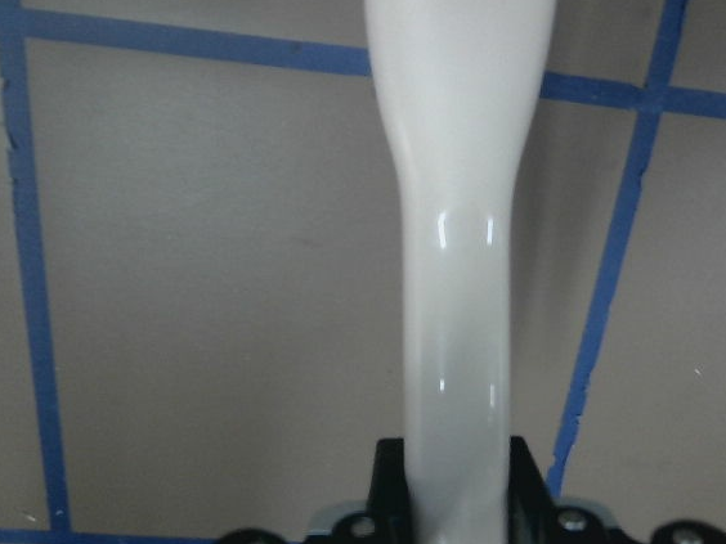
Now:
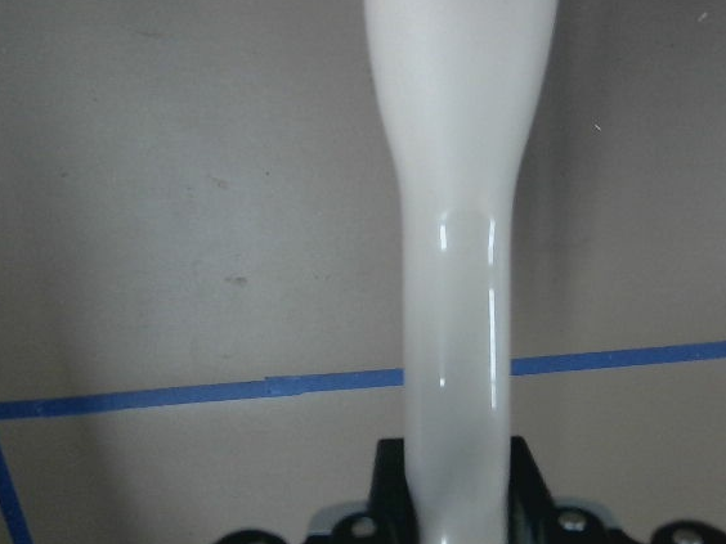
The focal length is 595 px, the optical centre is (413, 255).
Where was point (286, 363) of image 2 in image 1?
hidden
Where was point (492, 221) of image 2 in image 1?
moved
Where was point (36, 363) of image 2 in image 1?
[130, 505]
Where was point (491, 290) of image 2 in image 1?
moved
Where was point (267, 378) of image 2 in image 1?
hidden
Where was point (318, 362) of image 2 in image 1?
hidden
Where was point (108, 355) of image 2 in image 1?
[200, 507]
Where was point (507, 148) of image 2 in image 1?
moved
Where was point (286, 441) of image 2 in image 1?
out of view
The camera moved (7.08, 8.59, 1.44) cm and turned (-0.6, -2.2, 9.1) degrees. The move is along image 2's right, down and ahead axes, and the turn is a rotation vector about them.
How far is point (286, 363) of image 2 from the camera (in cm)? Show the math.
Match in image 1: hidden, so can't triangulate
Depth ~ 28.6 cm
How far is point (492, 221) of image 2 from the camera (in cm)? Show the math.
Match in image 1: it moved, so can't triangulate
Depth ~ 12.7 cm
